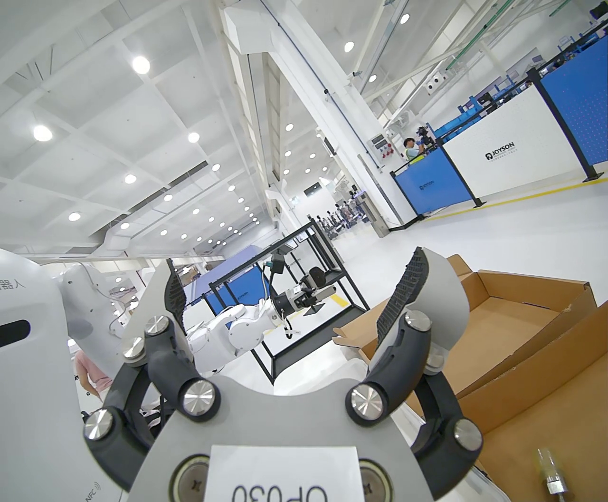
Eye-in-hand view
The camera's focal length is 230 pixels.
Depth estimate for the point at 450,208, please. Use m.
Looks like 3.603 m.
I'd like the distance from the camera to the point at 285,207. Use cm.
Depth: 600.0 cm.
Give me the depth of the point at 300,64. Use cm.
Its depth is about 333.6 cm.
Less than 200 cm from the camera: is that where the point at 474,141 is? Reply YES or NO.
NO
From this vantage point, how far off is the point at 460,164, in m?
The depth is 2.923 m.
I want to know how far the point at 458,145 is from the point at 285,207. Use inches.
I'd say 155.3 in.
